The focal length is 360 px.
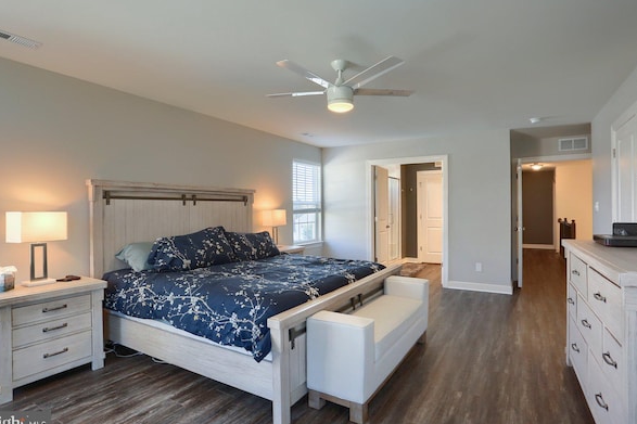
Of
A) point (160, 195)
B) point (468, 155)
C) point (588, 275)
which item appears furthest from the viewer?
point (468, 155)

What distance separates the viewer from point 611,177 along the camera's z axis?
12.3 ft

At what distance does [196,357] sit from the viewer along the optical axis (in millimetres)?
2665

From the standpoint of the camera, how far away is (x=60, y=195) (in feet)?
10.4

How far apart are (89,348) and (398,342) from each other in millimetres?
2462

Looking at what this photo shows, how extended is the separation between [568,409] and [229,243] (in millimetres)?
3247

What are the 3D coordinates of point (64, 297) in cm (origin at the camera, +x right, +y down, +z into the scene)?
(-195, 66, 278)

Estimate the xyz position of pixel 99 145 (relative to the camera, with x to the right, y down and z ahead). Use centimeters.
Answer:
(-210, -64, 344)

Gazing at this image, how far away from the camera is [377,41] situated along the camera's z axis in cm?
244

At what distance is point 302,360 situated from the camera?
233 cm

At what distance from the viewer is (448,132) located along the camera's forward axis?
5.46 meters

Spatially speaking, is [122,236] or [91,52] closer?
[91,52]

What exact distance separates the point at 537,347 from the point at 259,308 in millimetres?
2683

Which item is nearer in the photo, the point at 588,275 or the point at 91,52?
the point at 588,275

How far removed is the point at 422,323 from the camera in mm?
3256

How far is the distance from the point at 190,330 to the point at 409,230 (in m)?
6.59

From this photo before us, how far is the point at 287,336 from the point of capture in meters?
2.18

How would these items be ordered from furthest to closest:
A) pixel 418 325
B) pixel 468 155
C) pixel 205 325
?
pixel 468 155 → pixel 418 325 → pixel 205 325

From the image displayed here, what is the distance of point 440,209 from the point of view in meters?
7.93

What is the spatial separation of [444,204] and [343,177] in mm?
1896

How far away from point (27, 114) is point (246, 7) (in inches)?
87.5

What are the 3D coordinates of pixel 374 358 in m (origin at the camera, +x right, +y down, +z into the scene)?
(0.36, 0.92, 2.26)

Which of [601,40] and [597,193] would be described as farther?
[597,193]
